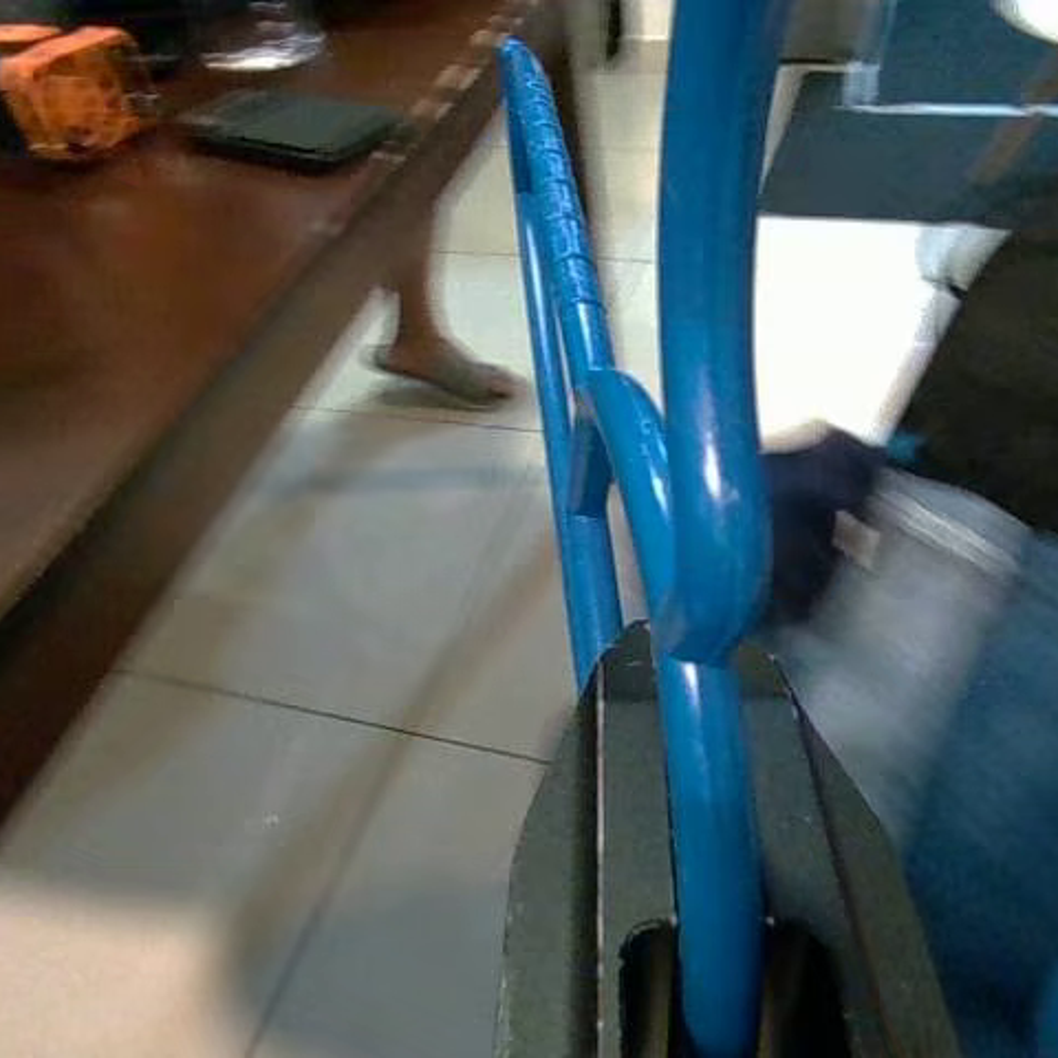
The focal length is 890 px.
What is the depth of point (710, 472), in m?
0.062
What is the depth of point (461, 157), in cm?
61.5
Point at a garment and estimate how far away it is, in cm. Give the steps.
Pixel: (884, 651)
Edge pixels: (809, 617), (962, 680)
Size in the image = sqrt((962 - 809)^2 + (680 - 617)^2) = 165 px
Real size: about 4.2 cm
Distance from the camera = focal length * real size / size in the image = 890 * 4.2 / 165 = 22.7 cm
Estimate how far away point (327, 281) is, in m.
0.463
